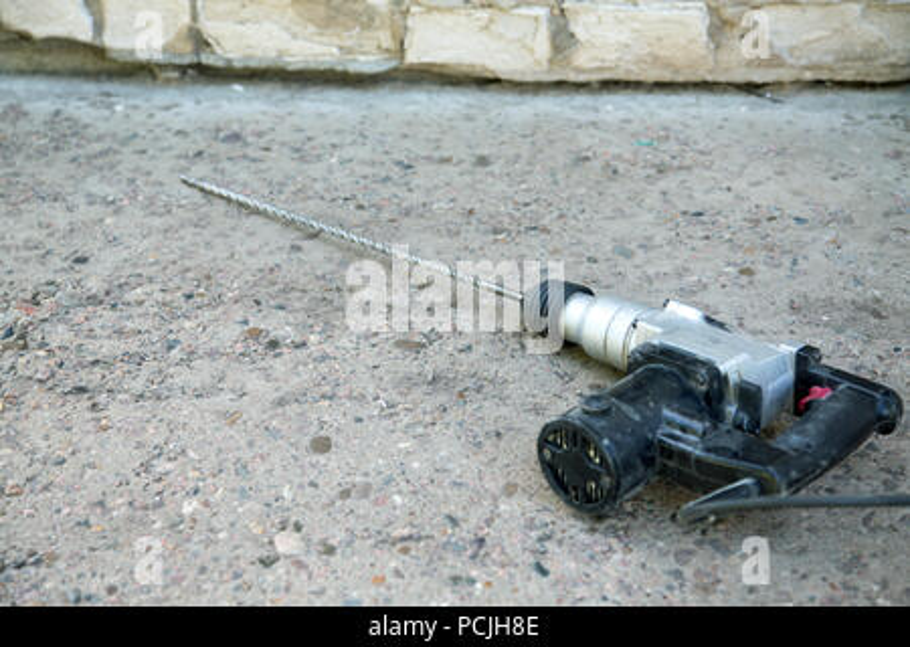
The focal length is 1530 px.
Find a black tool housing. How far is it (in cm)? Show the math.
Position in the image: (700, 433)
Edge pixels: (538, 449), (902, 409)
Span in pixels = √((902 - 538)² + (449 - 409)²) = 366 px
Physical span ≈ 28.2 cm
Distance from the camera = focal length × physical span / span in pixels = 1530 × 28.2 / 366 = 117.9 cm
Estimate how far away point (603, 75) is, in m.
2.033
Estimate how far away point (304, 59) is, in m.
2.044
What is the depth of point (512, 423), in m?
1.328
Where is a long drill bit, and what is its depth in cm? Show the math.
Position in the image: (350, 237)
Edge pixels: (180, 176), (520, 298)
Span in pixels = √((520 - 180)² + (298 - 176)²) = 361 px
Physical span ≈ 39.4 cm
Distance from the camera = focal length × physical span / span in pixels = 1530 × 39.4 / 361 = 167.0 cm
